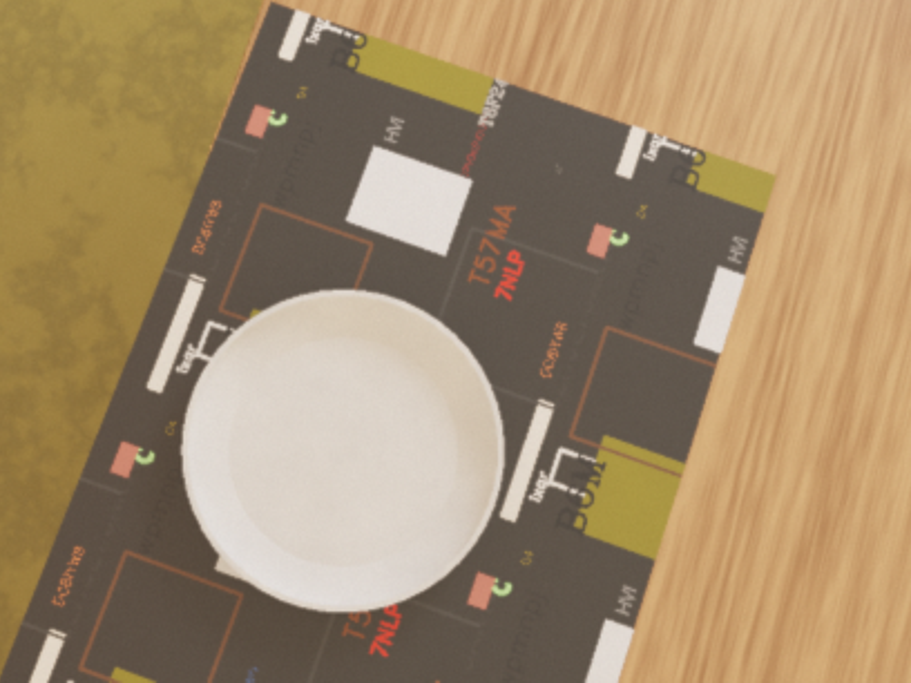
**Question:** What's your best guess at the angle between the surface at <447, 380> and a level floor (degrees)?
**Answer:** roughly 21°

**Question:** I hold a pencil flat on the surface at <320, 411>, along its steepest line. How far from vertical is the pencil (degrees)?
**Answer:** roughly 90°

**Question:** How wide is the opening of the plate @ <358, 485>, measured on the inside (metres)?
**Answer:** roughly 0.235m

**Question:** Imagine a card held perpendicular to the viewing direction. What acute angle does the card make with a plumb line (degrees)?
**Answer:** roughly 79°

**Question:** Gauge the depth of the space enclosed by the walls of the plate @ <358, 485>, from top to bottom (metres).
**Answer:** roughly 0.021m

